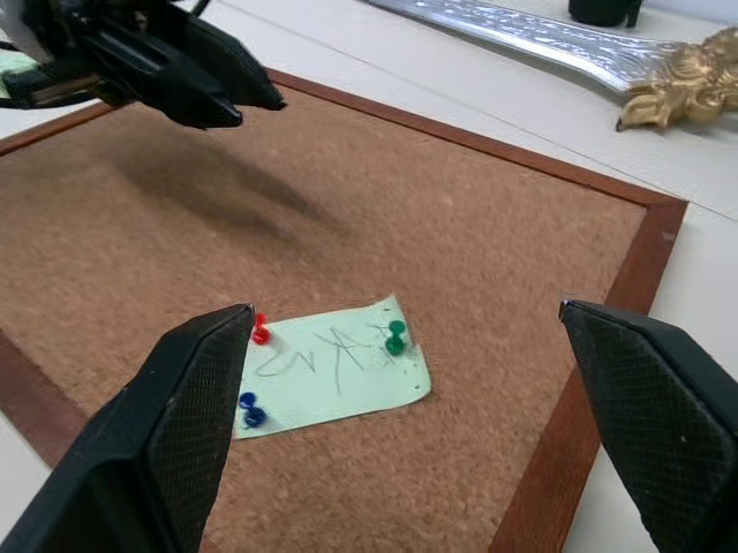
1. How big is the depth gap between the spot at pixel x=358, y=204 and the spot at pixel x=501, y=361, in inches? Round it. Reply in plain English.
The spot at pixel x=358, y=204 is 3 inches farther back.
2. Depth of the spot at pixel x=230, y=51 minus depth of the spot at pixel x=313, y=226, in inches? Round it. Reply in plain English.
I'd say -2 inches.
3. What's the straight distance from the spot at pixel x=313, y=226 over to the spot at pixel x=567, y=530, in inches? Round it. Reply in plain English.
roughly 7 inches
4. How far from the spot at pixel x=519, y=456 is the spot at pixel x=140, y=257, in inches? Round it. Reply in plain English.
Approximately 8 inches.
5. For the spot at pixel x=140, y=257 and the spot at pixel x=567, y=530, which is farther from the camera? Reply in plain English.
The spot at pixel x=140, y=257 sits farther back.
